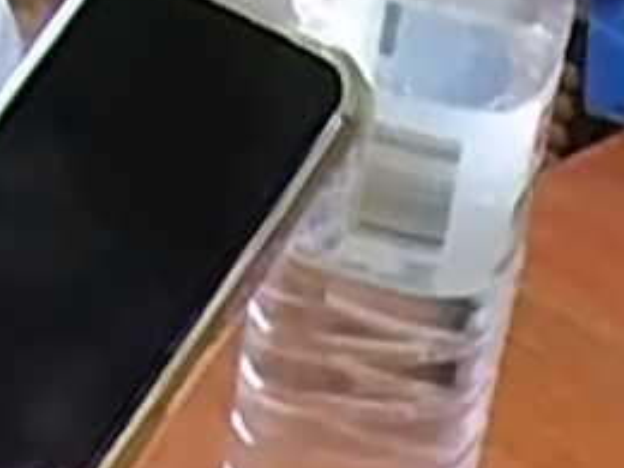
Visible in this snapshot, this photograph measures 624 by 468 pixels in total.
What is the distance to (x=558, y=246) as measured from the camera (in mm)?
678

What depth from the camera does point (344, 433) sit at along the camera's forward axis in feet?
1.52

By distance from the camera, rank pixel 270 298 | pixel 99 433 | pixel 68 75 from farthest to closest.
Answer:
pixel 270 298
pixel 68 75
pixel 99 433

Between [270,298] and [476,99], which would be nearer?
[476,99]

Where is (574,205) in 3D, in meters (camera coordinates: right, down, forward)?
(0.099, -0.011, 0.710)

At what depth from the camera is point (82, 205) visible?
0.42 meters

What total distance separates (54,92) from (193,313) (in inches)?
2.94

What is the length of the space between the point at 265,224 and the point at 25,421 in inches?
2.62

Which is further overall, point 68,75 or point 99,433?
point 68,75

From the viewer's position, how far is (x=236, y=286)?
40.2 cm

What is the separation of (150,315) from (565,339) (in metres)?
0.26

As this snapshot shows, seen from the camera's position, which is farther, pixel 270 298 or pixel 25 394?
pixel 270 298

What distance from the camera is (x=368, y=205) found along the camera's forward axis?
1.415 feet

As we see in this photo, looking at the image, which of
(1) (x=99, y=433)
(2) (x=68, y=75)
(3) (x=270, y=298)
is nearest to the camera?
(1) (x=99, y=433)

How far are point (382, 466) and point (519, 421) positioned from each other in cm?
12.7

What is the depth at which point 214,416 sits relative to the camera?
489mm

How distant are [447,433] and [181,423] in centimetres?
7.2

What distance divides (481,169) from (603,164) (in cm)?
33.1

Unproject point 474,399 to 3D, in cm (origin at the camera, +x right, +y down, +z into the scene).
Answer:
(3.9, 4.0, 45.3)

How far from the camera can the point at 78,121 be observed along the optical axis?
16.88 inches

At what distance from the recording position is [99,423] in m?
0.40

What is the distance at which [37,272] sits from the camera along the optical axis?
1.367ft

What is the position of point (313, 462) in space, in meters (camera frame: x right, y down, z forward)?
(0.000, 0.057, 0.470)
